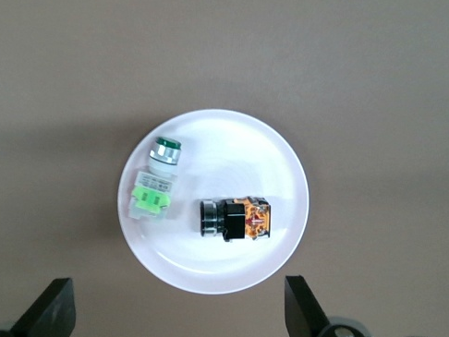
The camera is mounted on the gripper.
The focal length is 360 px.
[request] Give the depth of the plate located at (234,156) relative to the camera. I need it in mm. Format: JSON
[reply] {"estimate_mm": 356}
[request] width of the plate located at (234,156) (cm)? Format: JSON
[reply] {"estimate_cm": 18.6}
